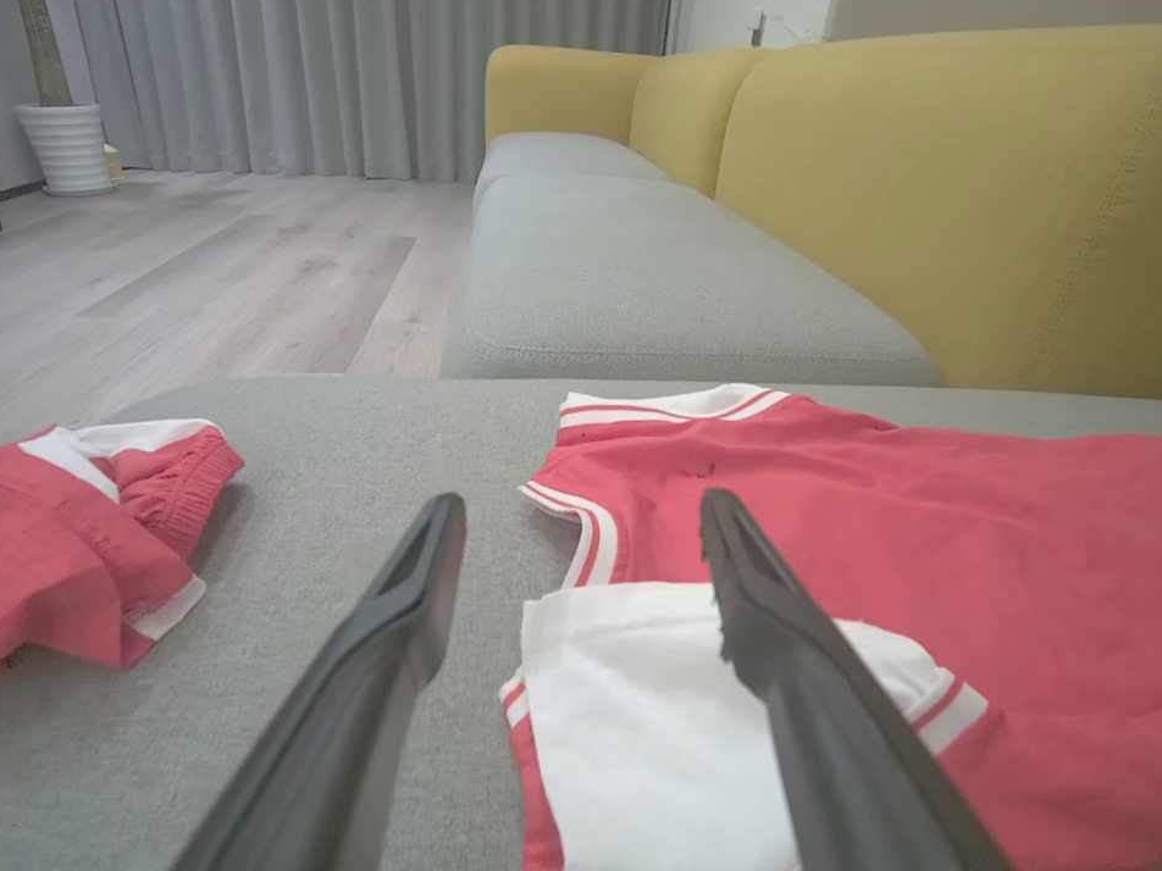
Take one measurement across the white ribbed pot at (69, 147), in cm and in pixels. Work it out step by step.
Actual size ≈ 27.6 cm
Edge pixels: (37, 153), (103, 141)
Size in the image = √((103 − 37)² + (153 − 141)²) = 67 px
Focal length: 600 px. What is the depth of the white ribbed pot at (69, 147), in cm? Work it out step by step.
Depth = focal length × actual size ÷ size in the image = 600 × 27.6 ÷ 67 = 247.2 cm
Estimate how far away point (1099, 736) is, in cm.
18.7
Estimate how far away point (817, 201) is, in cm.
103.4
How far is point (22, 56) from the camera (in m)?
2.440
